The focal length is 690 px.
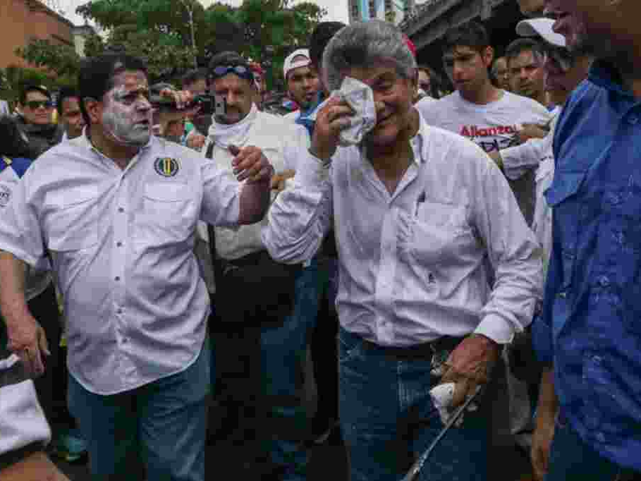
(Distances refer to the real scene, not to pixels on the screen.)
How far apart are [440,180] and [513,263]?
0.37 metres

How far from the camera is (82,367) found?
2901 mm

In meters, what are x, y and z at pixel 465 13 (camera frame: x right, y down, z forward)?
(4.68, -7.33, 22.31)

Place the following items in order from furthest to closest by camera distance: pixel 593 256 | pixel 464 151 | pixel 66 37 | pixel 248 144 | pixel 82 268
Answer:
pixel 66 37 > pixel 248 144 > pixel 82 268 > pixel 464 151 > pixel 593 256

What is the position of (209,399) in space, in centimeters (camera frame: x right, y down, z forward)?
(-52, 74, 317)

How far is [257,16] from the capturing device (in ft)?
169

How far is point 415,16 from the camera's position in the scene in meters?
28.7

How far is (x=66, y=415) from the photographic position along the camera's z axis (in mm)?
4889

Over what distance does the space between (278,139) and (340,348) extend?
1.61m

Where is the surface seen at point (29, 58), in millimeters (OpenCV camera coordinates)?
(-15200, -9477, 35625)

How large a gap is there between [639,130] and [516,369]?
1517 millimetres

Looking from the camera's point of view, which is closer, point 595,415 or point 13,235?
point 595,415

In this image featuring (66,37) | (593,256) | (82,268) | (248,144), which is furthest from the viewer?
(66,37)

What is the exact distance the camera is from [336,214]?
255 cm

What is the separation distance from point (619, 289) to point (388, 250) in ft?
3.03

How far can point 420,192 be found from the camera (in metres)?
2.38

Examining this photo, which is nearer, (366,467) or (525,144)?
(366,467)

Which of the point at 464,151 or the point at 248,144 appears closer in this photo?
the point at 464,151

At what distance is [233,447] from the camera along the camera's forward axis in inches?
178

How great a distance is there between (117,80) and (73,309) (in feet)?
3.34

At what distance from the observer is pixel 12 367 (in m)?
1.14

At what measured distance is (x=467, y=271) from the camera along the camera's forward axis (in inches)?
94.6

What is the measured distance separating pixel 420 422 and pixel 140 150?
1.68 meters
